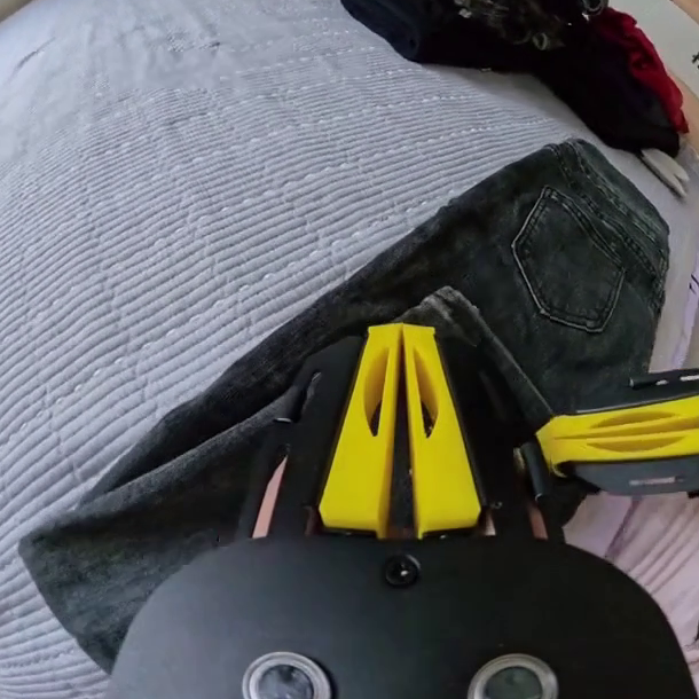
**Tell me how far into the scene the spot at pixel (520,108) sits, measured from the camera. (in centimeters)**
about 41.3 cm

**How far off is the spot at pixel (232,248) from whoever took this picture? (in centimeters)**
about 24.8 cm

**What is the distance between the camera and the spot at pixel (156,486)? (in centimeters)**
about 15.4 cm

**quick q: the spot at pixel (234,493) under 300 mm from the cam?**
yes

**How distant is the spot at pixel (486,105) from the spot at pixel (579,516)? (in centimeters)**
about 56.9 cm

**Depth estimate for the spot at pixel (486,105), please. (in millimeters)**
about 389 mm

